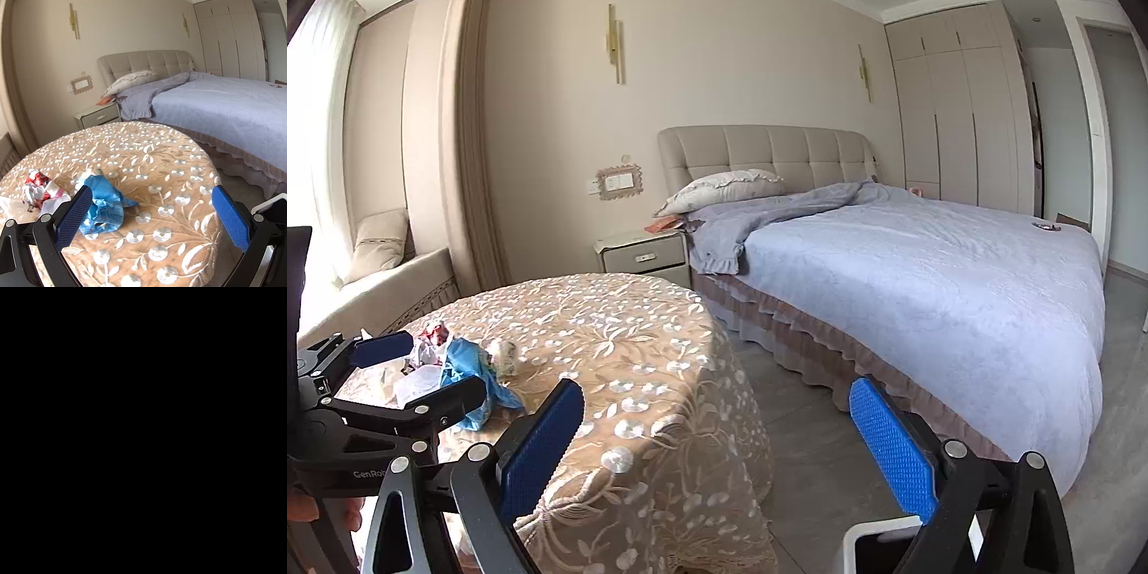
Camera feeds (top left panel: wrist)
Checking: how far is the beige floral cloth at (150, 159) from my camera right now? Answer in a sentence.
The distance between the lens and the beige floral cloth at (150, 159) is 0.34m.
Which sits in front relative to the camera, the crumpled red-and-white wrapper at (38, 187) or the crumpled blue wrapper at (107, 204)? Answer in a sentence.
Weighing the crumpled red-and-white wrapper at (38, 187) against the crumpled blue wrapper at (107, 204) for camera distance, the nearer is the crumpled blue wrapper.
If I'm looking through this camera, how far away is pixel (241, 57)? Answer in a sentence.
Measured from the camera, pixel (241, 57) is 2.22m away.
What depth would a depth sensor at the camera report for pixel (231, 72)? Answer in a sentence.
The camera is separated from pixel (231, 72) by 2.61m.
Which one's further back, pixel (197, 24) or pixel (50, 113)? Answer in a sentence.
Of pixel (197, 24) and pixel (50, 113), the one with the larger depth is pixel (197, 24).
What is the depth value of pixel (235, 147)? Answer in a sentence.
Judging by eye, pixel (235, 147) is 0.73m from the camera.
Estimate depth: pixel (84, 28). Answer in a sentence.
Pixel (84, 28) lies at roughly 1.40m from the camera.
